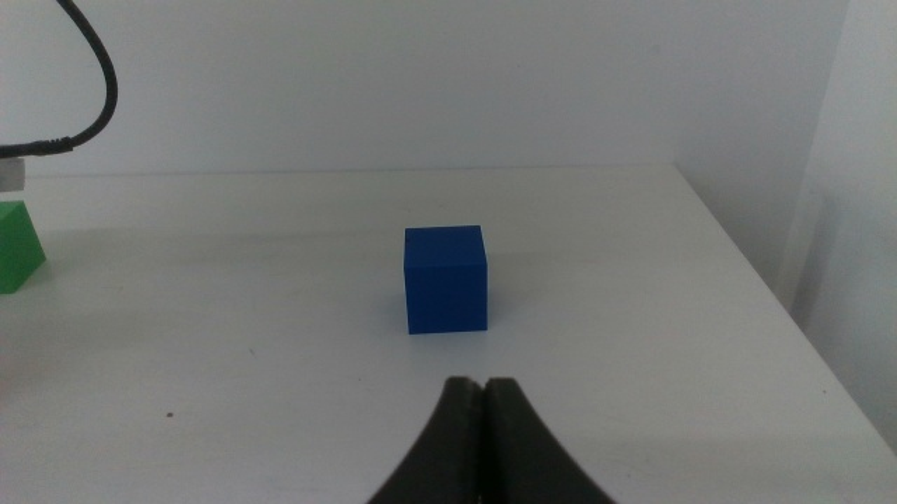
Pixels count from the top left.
- Would cropping away the right half of the photo leave the green cube at (23, 256) in it?
- yes
- If a strip of tape covers one side edge of the picture far enough to hide the blue cube at (446, 284) but not the green cube at (23, 256), which edge is it on: right or left?
- right
